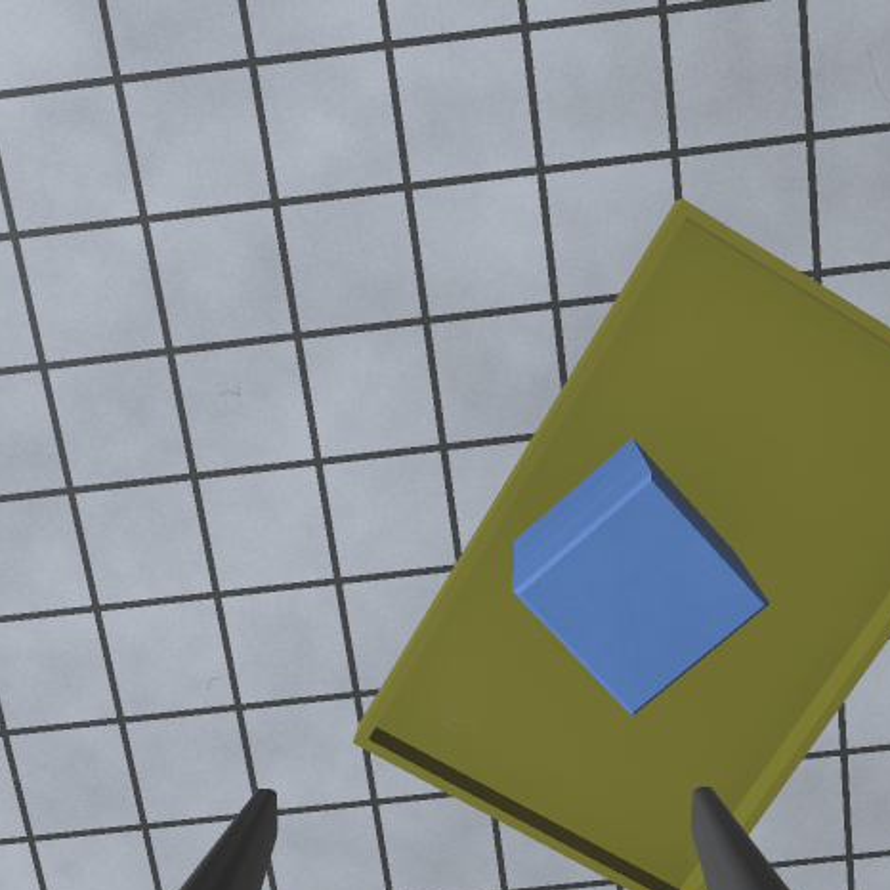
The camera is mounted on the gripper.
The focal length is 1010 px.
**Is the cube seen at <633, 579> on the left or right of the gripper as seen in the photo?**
To reach the cube seen at <633, 579>, the hand has to go right.

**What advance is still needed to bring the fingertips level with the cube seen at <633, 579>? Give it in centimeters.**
Along the tool axis, the cube seen at <633, 579> sits beyond the tool tip by 6.0 cm.

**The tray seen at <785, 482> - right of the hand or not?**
yes

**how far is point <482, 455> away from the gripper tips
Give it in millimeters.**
The Euclidean distance from the gripper fingertips to point <482, 455> is 114 mm.

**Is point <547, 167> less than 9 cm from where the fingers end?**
no

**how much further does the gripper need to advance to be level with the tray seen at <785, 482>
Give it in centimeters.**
Projected onto the approach axis, the distance from the fingertips to the tray seen at <785, 482> comes to 10.1 cm.

